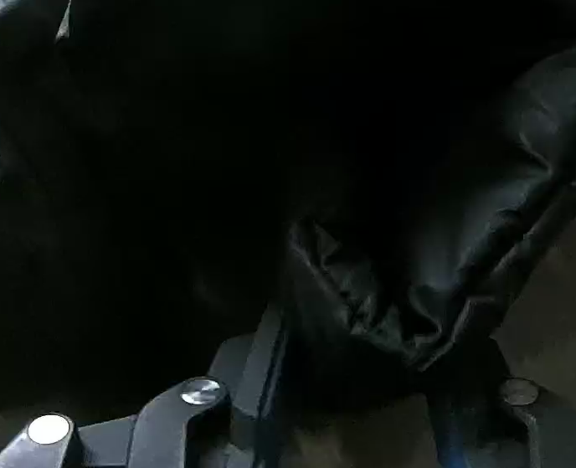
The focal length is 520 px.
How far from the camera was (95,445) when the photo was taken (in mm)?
76

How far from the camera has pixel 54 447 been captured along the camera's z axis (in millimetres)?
69

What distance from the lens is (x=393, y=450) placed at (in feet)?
0.618

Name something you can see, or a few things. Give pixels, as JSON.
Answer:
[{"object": "black puffer jacket", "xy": [273, 97]}]

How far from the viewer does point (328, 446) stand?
192mm

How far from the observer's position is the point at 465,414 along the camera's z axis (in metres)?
0.080

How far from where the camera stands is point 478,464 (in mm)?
70

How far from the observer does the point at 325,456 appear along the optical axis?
7.46 inches
